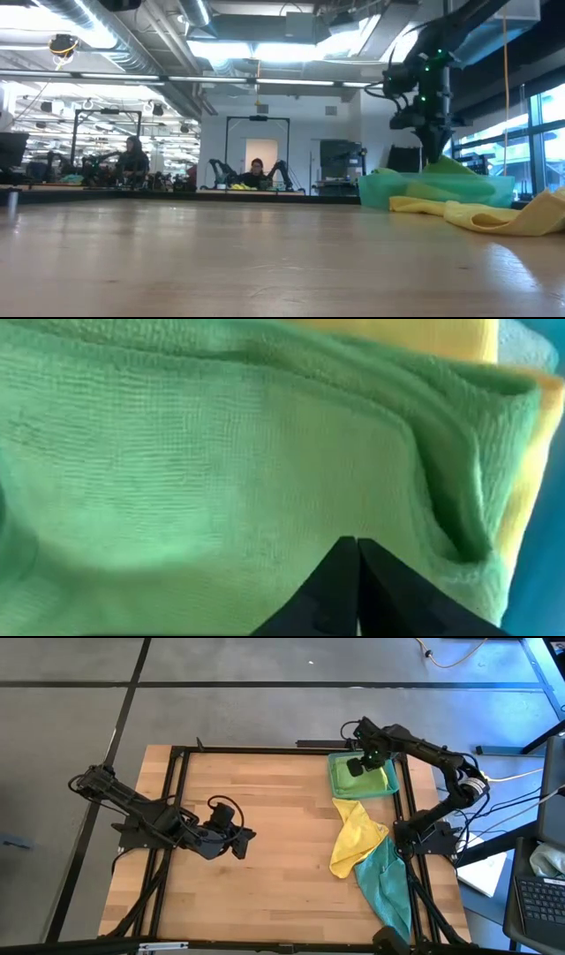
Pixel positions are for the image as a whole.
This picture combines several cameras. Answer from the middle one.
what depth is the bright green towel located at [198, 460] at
16.1 centimetres

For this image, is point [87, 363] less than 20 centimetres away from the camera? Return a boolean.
True

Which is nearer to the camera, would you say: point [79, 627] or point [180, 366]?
Point [180, 366]

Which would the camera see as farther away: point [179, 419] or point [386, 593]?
Point [179, 419]

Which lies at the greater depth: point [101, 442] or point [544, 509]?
Point [544, 509]

